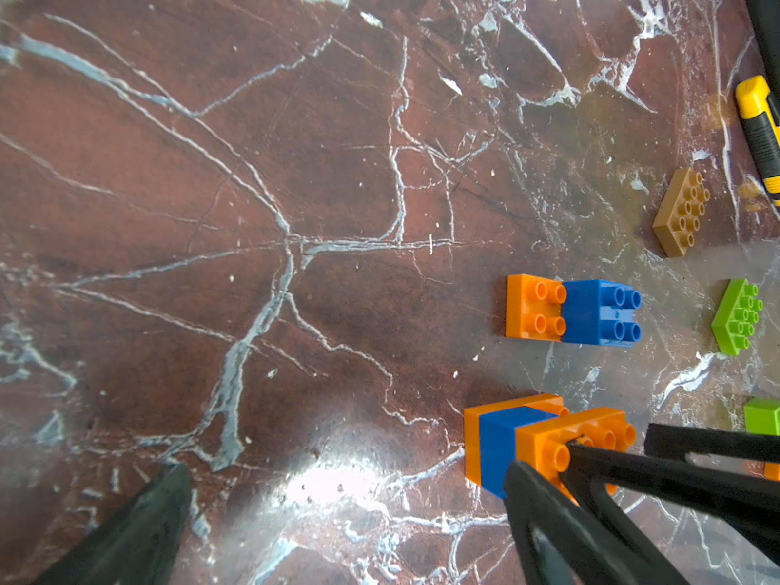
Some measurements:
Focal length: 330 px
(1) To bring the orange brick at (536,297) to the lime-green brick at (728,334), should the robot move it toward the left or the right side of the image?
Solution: right
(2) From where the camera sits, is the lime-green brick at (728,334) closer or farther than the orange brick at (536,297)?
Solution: farther
